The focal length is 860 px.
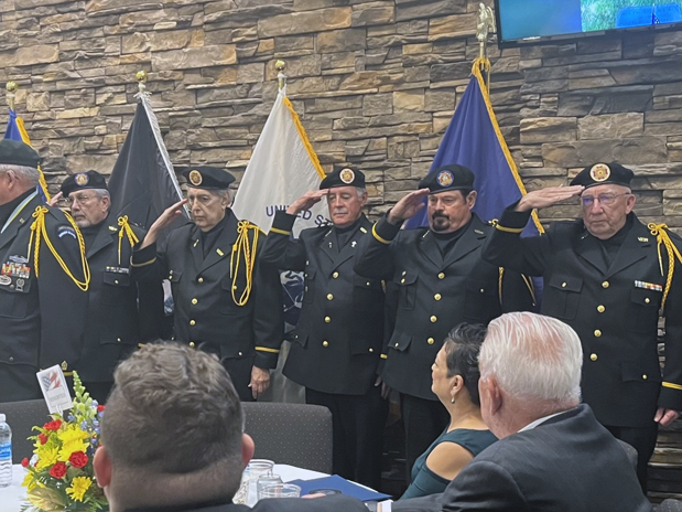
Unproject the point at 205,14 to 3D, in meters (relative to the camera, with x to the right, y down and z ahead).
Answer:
(-0.74, -1.33, 4.76)

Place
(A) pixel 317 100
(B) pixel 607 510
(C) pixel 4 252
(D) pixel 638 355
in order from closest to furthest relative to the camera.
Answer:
1. (B) pixel 607 510
2. (D) pixel 638 355
3. (C) pixel 4 252
4. (A) pixel 317 100

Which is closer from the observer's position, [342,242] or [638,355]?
[638,355]

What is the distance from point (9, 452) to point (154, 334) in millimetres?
1907

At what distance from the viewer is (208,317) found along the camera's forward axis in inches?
153

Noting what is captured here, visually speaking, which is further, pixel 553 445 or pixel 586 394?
pixel 586 394

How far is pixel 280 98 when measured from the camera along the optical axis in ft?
14.6

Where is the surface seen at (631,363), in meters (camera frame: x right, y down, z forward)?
(1.07, 0.40, 3.11)

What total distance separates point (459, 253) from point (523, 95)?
3.09ft

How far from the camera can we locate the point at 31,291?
3.66m

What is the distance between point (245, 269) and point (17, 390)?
1.08m

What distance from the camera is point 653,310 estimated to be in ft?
10.3

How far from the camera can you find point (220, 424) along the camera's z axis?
121 cm

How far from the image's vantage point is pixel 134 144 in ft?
15.5

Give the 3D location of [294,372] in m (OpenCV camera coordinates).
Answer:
(-0.20, 0.52, 3.82)

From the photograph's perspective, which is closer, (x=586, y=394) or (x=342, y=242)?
(x=586, y=394)

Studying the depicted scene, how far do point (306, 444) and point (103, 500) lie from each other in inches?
38.3

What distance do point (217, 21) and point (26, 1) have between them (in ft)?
4.25

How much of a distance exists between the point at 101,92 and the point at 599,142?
2.86 metres

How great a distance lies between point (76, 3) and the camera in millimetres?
5058

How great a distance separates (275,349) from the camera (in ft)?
12.7

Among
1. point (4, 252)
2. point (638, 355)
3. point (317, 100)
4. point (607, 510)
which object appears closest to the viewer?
point (607, 510)

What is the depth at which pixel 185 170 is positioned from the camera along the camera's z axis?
480 centimetres
